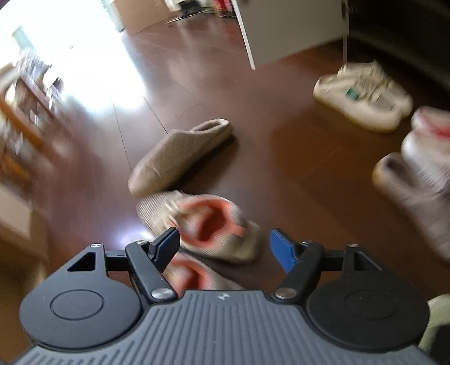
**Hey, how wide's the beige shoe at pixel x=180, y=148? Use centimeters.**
I'd say 8.2 centimeters.

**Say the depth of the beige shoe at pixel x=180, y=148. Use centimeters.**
Somewhere near 42.4 centimeters.

